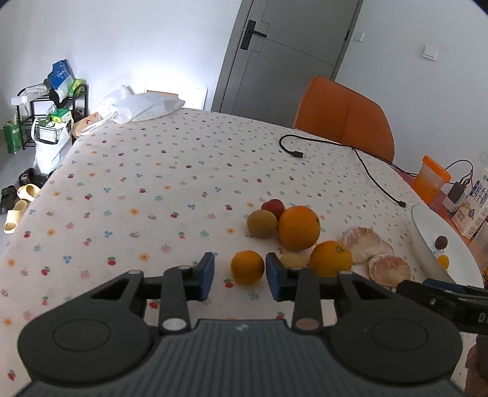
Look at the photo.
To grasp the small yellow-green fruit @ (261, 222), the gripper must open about 2.7 cm.
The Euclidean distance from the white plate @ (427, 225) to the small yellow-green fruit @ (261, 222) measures 34.3 cm.
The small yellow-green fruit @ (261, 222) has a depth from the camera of 20.1 cm.
